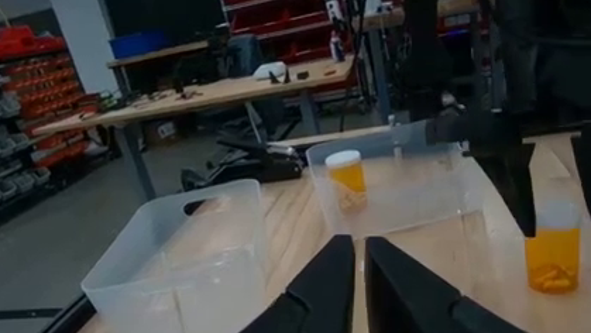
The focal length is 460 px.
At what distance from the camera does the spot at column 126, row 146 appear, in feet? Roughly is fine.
10 feet

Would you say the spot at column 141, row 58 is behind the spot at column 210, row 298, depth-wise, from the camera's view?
yep

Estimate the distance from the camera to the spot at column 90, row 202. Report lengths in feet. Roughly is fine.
13 feet

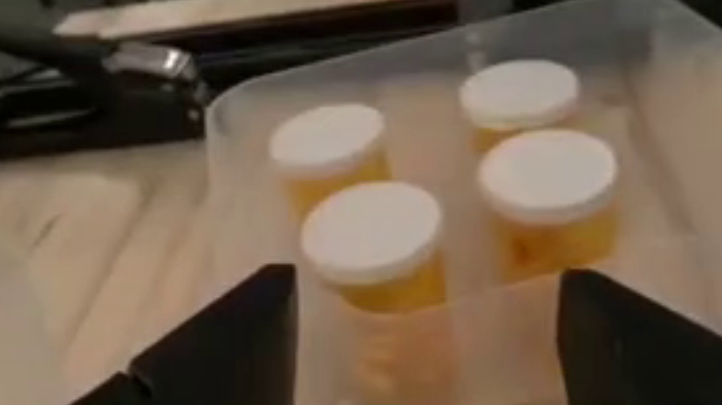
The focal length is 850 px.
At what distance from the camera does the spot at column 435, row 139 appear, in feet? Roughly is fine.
1 foot

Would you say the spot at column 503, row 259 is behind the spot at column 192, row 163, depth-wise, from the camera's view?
nope

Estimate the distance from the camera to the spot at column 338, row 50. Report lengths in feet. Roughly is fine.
2 feet

